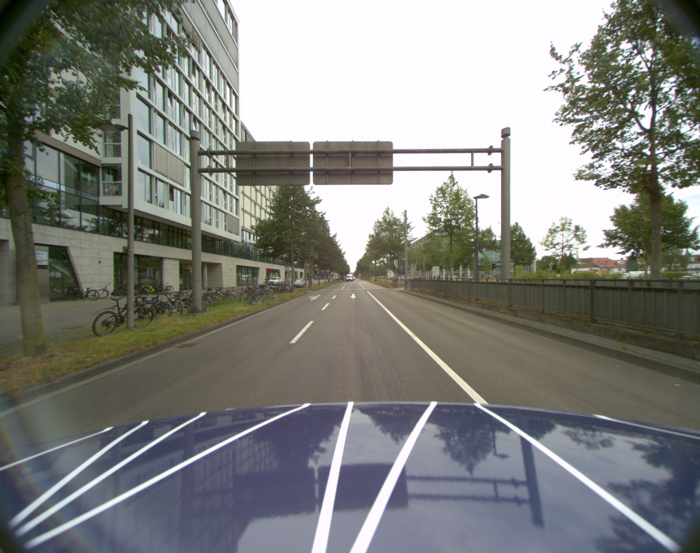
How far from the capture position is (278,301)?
50.5 ft

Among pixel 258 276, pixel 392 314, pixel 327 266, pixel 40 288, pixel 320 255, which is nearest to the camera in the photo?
pixel 392 314

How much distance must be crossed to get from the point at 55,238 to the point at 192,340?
17.5 m

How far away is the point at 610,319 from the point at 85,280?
2713cm

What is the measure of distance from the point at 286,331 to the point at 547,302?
7.58 metres

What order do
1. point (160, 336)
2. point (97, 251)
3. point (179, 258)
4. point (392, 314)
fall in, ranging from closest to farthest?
point (160, 336) → point (392, 314) → point (97, 251) → point (179, 258)

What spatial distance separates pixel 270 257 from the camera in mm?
24168

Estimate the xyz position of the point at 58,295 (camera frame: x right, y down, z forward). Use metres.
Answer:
(-19.84, 1.12, 16.64)

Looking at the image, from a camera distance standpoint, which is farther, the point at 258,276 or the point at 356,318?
the point at 258,276

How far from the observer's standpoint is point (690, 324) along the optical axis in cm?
378

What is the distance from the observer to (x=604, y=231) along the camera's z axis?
26877 millimetres

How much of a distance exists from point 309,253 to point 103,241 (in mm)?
20080

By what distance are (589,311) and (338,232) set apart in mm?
39175

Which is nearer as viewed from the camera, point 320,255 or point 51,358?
point 51,358

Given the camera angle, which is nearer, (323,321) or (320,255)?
(323,321)

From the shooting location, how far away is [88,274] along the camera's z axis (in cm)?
1760

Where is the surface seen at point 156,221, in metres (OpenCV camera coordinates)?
(-18.98, -5.59, 23.93)

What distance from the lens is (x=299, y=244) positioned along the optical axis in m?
31.7

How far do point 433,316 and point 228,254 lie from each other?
36.1 m

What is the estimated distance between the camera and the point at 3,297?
13670 mm

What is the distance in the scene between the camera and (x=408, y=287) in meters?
23.8

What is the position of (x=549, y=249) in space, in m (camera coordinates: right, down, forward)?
(27.49, -4.12, 34.14)

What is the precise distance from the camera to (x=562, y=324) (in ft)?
19.8
